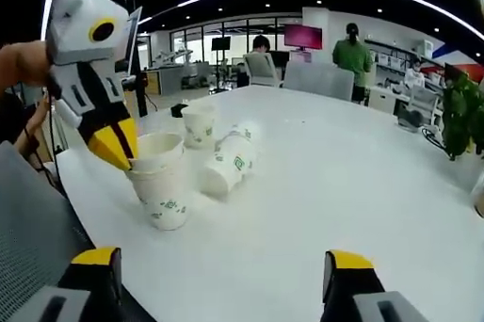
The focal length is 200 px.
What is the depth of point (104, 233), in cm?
22.0
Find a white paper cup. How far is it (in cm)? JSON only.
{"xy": [198, 116], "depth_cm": 39.7}
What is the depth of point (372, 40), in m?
2.992
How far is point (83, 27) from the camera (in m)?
0.119
